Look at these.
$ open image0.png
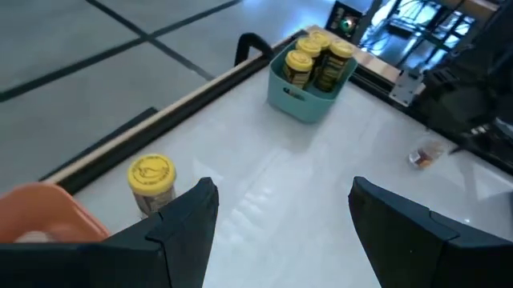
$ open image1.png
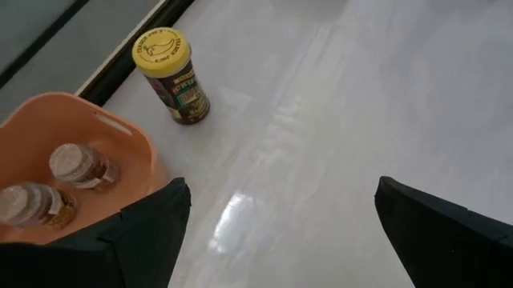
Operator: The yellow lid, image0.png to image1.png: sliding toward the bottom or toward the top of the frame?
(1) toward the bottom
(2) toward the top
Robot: 2
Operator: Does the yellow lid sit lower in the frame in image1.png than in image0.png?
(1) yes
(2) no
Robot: 2
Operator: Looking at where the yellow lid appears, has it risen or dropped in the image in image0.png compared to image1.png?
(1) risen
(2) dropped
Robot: 2
